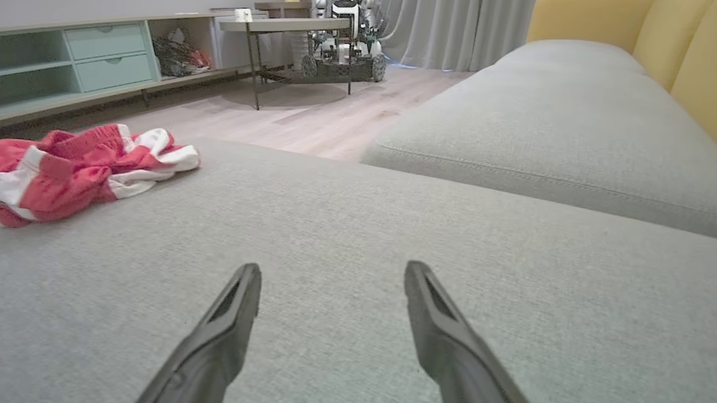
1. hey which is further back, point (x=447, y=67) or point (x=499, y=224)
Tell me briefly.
Point (x=447, y=67), I'd say.
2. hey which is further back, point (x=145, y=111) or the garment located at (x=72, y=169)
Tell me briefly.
Point (x=145, y=111), I'd say.
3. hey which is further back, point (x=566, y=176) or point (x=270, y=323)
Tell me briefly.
Point (x=566, y=176), I'd say.
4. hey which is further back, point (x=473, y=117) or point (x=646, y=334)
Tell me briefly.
Point (x=473, y=117), I'd say.
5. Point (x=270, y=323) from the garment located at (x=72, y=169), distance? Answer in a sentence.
It's about 0.233 m.
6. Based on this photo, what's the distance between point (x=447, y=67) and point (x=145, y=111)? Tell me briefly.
Somewhere around 2.664 m.
